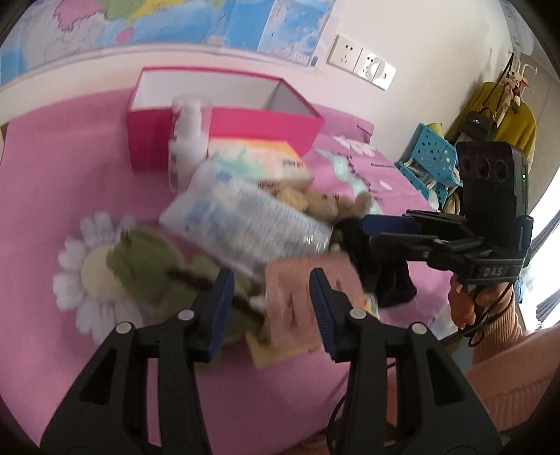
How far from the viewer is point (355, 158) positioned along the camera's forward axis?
44.5 cm

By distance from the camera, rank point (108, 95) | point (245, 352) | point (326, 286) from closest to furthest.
1. point (326, 286)
2. point (245, 352)
3. point (108, 95)

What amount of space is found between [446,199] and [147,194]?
1.261m

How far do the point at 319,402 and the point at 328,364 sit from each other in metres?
0.039

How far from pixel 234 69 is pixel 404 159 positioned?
2.784ft

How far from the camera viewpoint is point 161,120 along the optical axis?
0.203 meters

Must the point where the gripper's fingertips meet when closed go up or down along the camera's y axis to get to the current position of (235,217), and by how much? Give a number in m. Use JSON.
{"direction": "up", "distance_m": 0.037}

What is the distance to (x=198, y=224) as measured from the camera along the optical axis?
17.5 centimetres

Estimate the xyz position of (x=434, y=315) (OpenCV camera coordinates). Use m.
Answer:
(0.241, 0.140, 0.226)

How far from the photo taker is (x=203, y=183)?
19.2cm

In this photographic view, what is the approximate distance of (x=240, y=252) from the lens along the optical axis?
18.0 cm

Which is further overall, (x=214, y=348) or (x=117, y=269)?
(x=117, y=269)

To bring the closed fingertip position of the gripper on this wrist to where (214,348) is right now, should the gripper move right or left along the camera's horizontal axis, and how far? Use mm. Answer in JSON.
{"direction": "left", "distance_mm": 21}

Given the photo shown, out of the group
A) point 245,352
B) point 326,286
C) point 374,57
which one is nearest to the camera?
point 326,286

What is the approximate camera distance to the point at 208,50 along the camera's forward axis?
308 millimetres

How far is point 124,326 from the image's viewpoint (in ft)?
0.197

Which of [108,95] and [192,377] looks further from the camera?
[108,95]

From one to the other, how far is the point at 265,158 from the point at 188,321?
208 millimetres

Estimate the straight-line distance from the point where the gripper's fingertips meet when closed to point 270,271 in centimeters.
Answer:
3.1

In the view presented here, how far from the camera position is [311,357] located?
165 millimetres

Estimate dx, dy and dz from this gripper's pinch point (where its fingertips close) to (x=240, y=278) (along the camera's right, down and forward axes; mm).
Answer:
(-25, 14, 44)

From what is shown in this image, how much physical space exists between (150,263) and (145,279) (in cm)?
1.2

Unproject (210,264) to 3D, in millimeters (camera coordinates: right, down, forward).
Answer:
(-47, 34, 158)

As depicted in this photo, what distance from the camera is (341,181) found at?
373 millimetres

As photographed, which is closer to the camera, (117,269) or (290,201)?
(117,269)

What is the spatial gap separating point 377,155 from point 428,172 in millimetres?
413

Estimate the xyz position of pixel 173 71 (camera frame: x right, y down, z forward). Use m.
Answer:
(-0.172, -0.261, 0.281)
